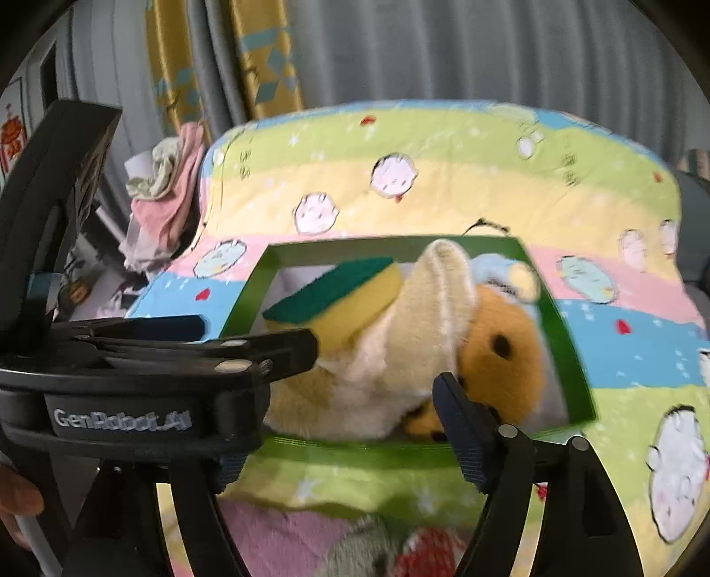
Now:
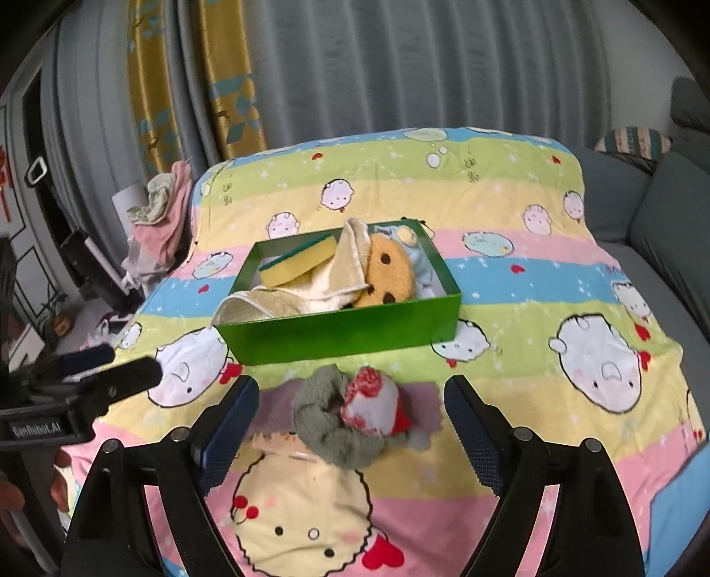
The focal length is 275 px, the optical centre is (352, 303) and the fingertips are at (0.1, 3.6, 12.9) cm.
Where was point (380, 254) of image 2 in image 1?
[491, 333]
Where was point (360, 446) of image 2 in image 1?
out of view
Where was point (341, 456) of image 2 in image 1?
out of view
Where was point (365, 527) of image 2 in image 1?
out of view
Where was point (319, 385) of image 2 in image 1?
[357, 559]
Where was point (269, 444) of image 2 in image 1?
out of view
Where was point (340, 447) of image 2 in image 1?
out of view
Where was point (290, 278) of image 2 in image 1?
[324, 345]
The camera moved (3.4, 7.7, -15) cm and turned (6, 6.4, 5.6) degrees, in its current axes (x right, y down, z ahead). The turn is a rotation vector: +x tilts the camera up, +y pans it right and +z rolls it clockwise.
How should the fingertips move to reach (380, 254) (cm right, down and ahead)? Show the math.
Same point in image 1: (491, 333)
Lens distortion: small
Without the rotation = (491, 333) rotated by (-6, -6.4, -5.6) degrees = (460, 348)
Shift in y = 348 - 254 = 94 px
Pixels from centre = 348 - 303 = 45 px
Depth = (focal length × move down - pixels from centre × move ahead) / shift = (275 × 7.7 - 45 × (-15)) / 94 = (2117.5 - (-675)) / 94 = 2792.5 / 94 = 29.7 cm
Right of the camera = (x - centre x) × depth / focal length = (380 - 352) × 29.7 / 275 = 3.0 cm
Down from the camera = (y - centre y) × depth / focal length = (254 - 303) × 29.7 / 275 = -5.3 cm
From the fingertips = (right, down, depth) - fingertips = (3.0, -5.3, 29.7) - (0.1, 3.6, 12.9) = (2.9, -8.9, 16.8) cm
Between the fingers? no
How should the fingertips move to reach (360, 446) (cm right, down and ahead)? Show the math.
Same point in image 1: out of view, so can't triangulate
Estimated depth ≈ 19.2 cm
Right of the camera ≈ 0.7 cm
Down from the camera ≈ 11.0 cm
From the fingertips = (right, down, depth) - fingertips = (0.7, 11.0, 19.2) - (0.1, 3.6, 12.9) = (0.6, 7.4, 6.3) cm
Between the fingers? no
